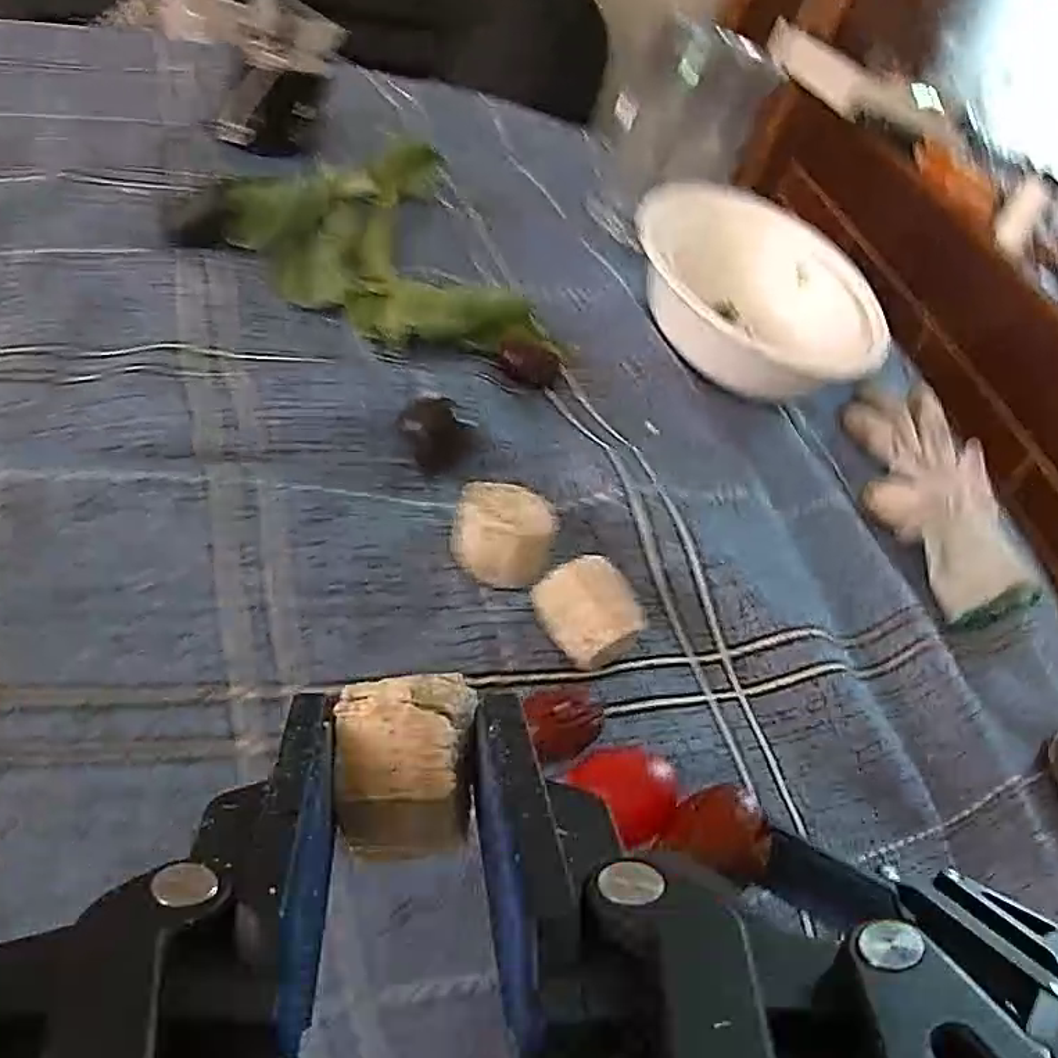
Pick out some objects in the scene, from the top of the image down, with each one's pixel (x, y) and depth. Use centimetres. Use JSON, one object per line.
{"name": "clear plastic cup", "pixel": [689, 107], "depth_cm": 46.4}
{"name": "green leafy vegetable", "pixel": [326, 236], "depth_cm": 38.1}
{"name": "white bowl", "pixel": [753, 298], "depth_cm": 45.8}
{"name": "dark red fruit", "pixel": [527, 361], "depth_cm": 35.7}
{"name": "dark red fruit", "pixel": [434, 433], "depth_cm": 29.5}
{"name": "white glove", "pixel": [936, 492], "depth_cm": 37.0}
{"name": "dark red fruit", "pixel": [562, 723], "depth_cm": 23.3}
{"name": "dark red fruit", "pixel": [638, 788], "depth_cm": 20.7}

